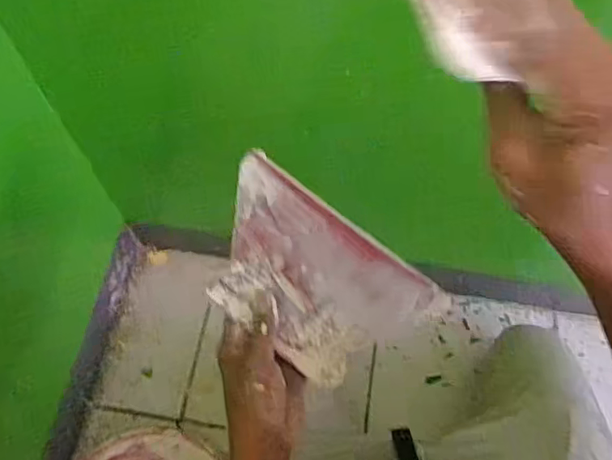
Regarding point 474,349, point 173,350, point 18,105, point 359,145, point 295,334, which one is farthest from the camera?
point 359,145

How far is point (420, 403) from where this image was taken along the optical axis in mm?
963

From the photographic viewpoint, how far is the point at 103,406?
0.970 meters

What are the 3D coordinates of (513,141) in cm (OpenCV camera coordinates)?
(10.4, -4.4, 29.1)

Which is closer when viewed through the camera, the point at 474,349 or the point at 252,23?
the point at 474,349

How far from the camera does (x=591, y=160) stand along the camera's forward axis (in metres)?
0.280

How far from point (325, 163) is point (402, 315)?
0.733 m

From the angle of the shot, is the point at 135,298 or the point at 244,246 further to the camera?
the point at 135,298

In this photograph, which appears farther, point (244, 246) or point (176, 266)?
point (176, 266)

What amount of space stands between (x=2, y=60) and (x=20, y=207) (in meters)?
0.183

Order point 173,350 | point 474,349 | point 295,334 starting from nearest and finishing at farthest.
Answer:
point 295,334 < point 474,349 < point 173,350

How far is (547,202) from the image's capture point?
0.300 metres

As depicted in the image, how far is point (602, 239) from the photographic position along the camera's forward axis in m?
0.316

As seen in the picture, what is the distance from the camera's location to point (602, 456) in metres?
0.710

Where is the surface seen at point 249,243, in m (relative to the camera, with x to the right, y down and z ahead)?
(-0.050, 0.012, 0.521)

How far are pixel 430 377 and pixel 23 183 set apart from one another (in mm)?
685

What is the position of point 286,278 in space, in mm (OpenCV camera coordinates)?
(-17, 43, 519)

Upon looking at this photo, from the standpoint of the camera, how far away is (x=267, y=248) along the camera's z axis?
1.712ft

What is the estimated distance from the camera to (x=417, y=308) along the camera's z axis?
52.1 cm

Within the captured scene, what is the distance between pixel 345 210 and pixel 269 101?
274mm

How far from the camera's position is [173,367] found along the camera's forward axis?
1.078 metres

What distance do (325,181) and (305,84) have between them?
0.202 metres

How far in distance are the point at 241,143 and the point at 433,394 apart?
62.0cm
